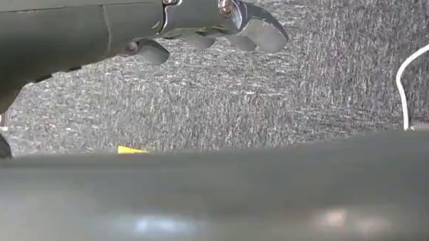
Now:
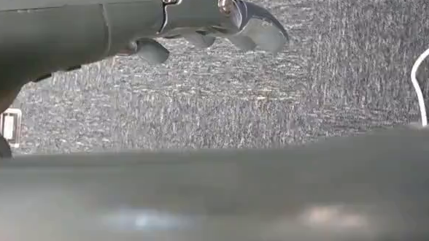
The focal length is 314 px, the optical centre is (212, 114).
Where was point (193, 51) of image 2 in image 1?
[187, 46]
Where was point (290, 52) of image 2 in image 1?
[280, 49]
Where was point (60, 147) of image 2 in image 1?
[50, 132]
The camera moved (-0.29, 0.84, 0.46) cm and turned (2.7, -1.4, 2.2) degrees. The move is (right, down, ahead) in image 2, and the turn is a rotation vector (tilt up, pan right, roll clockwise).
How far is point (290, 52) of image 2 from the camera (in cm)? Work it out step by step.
Match in image 1: (280, 49)
Lens distortion: small
Without the rotation = (280, 49) rotated by (-2.7, 1.4, -2.2) degrees = (285, 61)
Shift in y = 61 - 52 = 9 px, too small to triangulate
Depth by eye ≈ 31.9 cm
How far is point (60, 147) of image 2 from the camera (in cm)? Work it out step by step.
Match in image 1: (50, 132)
Lens distortion: small
Without the rotation = (50, 132) rotated by (-2.7, 1.4, -2.2) degrees = (60, 153)
Shift in y = 153 - 147 = 6 px, too small to triangulate
Depth by eye ≈ 47.0 cm
